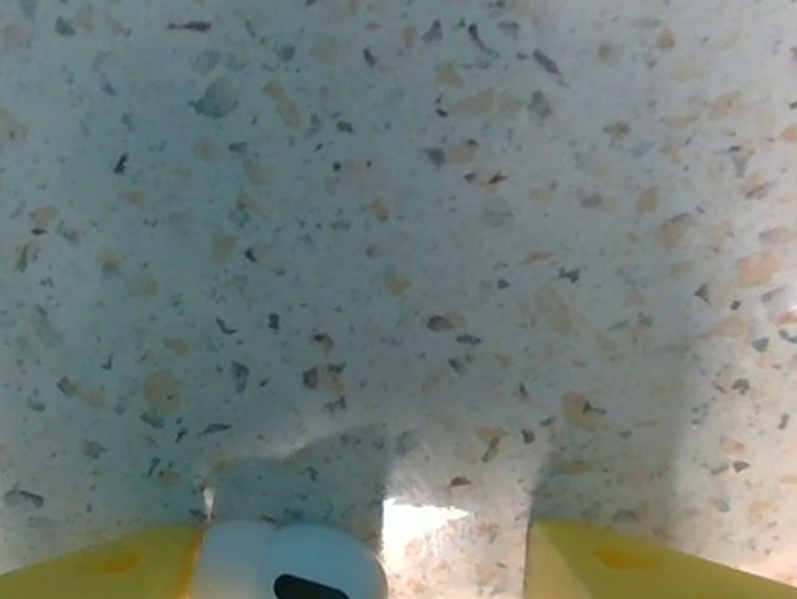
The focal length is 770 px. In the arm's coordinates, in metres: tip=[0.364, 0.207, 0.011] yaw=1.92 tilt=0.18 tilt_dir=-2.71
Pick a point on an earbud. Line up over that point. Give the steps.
Earbud: pixel (303, 588)
Where the gripper would land: (362, 558)
Gap right in the image ≈ -0.006 m
Gap up in the image ≈ 0.006 m (measured in the arm's xy plane; from this camera angle, the point appears below the landing spot)
Image right, in the arm's axes = (cos(yaw), sin(yaw)) = (cos(1.92), sin(1.92)) = (-0.342, 0.940)
Image up, in the arm's axes = (-sin(yaw), cos(yaw)) = (-0.940, -0.342)
Move = gap right × image right + gap up × image up = -0.006 × (-0.342, 0.940) + 0.006 × (-0.940, -0.342) = (-0.004, -0.008) m
New position = tip + move = (0.364, 0.207) + (-0.004, -0.008) = (0.360, 0.199) m
Distance to move = √((-0.004)² + (-0.008)²) = 0.009 m
Lined up before moving (within 0.02 m)? 0.009 < 0.02, so yes
